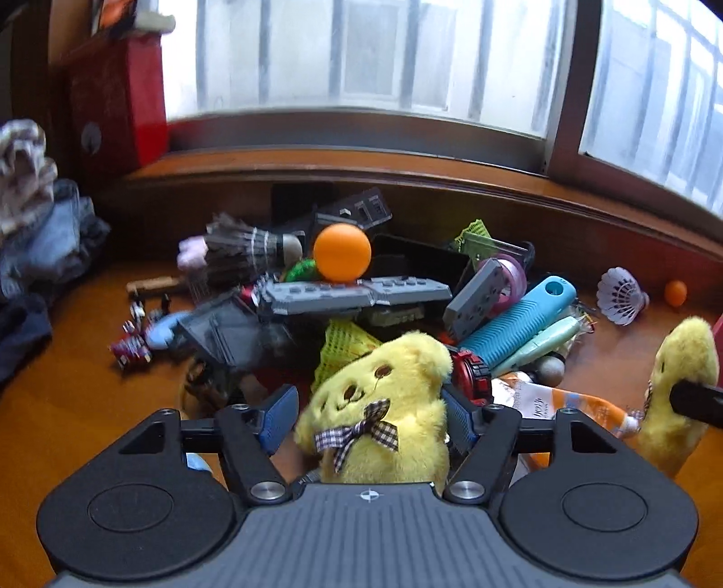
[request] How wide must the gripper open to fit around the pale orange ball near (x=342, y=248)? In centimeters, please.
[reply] 4.0 cm
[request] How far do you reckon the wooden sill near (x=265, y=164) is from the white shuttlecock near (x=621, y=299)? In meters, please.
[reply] 0.439 m
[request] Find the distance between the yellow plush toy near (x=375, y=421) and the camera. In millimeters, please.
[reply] 128 mm
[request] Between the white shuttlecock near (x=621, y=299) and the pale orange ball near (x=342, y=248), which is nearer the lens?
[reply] the pale orange ball
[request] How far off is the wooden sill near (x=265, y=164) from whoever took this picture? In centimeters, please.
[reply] 33.5 cm
